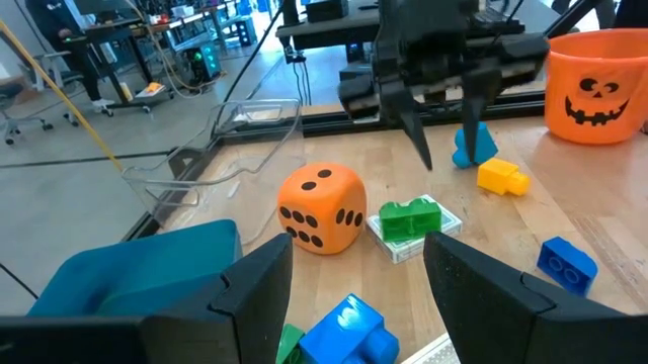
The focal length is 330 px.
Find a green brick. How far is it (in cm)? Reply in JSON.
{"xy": [412, 218], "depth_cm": 34.8}
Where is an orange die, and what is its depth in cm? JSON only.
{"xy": [322, 196], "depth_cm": 34.5}
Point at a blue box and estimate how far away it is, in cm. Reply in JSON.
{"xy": [565, 263], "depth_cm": 29.1}
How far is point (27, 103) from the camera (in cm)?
438.2
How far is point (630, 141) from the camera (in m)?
0.474
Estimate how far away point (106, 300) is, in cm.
37.2
